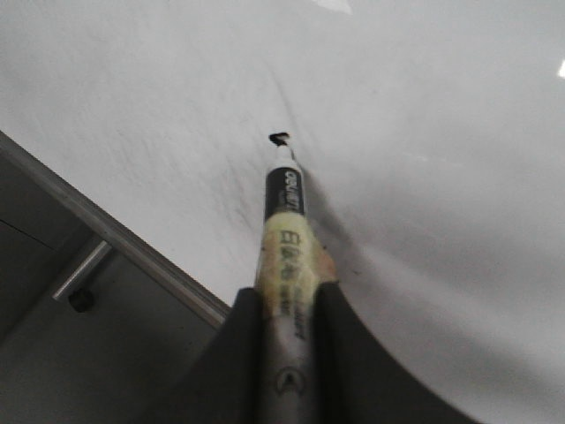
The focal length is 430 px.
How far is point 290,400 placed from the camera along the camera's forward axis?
0.09 m

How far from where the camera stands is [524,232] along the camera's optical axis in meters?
0.14

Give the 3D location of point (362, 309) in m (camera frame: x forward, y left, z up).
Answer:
(0.186, -0.033, -0.046)

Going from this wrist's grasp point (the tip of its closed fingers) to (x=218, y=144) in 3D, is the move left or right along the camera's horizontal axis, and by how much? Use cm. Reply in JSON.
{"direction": "left", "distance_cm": 3.3}

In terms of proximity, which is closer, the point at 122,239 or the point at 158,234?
the point at 158,234

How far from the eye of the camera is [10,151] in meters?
0.33

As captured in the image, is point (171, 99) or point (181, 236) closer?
point (171, 99)

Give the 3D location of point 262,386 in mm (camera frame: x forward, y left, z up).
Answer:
(92, 5, -39)

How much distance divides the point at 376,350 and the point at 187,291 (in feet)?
0.63

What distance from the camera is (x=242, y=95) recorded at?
0.617ft

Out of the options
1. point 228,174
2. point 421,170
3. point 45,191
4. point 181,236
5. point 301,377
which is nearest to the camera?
point 301,377

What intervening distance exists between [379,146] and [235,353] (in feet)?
0.33

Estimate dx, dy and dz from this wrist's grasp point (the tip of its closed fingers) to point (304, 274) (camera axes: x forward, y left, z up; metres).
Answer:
(0.000, -0.004, 0.012)

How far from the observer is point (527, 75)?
0.407 ft

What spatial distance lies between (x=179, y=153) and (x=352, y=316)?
6.10 inches

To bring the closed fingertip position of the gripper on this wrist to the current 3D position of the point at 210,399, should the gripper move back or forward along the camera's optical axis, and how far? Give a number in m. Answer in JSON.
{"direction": "back", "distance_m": 0.050}

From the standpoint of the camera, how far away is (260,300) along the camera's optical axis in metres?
0.11

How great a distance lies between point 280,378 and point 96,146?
222mm

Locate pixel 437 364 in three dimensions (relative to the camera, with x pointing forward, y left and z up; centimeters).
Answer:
(17.3, -6.0, -6.4)

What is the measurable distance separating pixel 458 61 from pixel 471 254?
0.212 ft

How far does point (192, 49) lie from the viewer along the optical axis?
0.644ft

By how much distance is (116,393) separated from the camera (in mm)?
1128

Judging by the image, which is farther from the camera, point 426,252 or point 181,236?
point 181,236

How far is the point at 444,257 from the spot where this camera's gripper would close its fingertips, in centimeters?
7.0

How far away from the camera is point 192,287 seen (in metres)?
0.25

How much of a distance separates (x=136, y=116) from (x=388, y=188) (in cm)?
14.6

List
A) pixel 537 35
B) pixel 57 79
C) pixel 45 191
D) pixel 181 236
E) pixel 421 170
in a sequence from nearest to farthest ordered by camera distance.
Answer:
pixel 537 35 < pixel 421 170 < pixel 181 236 < pixel 57 79 < pixel 45 191
